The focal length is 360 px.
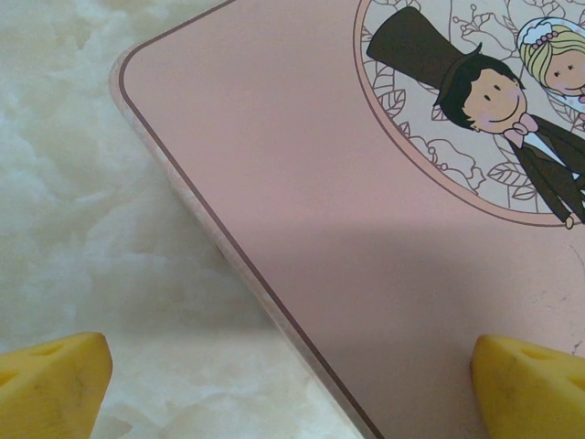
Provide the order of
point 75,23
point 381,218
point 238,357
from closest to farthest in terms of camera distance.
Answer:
point 381,218, point 238,357, point 75,23

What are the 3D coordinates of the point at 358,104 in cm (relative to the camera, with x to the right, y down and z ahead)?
(2.4, -3.9, 12.0)

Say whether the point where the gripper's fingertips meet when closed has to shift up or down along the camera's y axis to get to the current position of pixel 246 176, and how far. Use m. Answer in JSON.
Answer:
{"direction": "up", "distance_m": 0.047}

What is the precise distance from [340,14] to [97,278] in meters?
0.16

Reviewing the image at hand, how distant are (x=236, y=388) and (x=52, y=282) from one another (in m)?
0.10

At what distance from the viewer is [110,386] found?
16.0cm

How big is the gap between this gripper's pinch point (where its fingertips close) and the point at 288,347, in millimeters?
83

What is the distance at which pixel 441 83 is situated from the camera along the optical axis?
128 millimetres

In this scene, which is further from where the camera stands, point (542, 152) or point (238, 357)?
point (238, 357)

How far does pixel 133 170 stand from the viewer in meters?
0.19

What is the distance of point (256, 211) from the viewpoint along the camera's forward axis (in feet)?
0.32

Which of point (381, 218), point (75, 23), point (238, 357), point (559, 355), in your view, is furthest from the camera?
point (75, 23)

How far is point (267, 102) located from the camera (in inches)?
4.30

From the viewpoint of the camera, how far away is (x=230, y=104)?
10.8cm

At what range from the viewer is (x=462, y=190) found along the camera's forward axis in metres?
0.12

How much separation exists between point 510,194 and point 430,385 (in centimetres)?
6.7

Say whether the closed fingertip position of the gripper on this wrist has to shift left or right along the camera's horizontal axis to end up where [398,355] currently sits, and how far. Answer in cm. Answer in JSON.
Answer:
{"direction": "right", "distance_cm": 3.1}

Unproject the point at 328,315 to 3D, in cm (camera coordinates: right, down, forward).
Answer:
(1.2, 2.6, 10.0)

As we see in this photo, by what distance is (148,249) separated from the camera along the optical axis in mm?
178

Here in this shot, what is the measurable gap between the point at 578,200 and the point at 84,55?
246 millimetres

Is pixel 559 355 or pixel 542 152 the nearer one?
pixel 559 355

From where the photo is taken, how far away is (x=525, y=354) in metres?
0.08

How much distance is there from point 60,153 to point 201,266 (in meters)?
0.10

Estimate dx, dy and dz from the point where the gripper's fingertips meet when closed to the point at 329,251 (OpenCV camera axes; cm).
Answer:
(1.1, -2.6, 0.5)

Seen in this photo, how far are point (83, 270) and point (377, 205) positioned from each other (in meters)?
0.14

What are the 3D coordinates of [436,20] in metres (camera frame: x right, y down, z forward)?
(0.057, -0.077, 0.136)

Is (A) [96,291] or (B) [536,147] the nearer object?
(B) [536,147]
